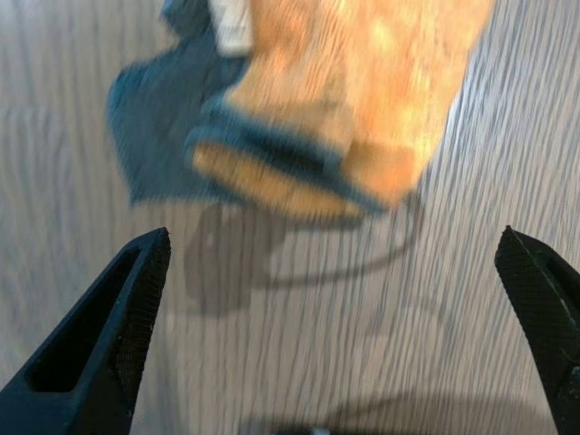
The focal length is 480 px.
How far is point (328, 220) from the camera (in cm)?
25.0
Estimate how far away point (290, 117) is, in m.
0.170
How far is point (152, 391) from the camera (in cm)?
29.2
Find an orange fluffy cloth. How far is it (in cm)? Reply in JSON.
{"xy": [315, 139], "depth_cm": 17.0}
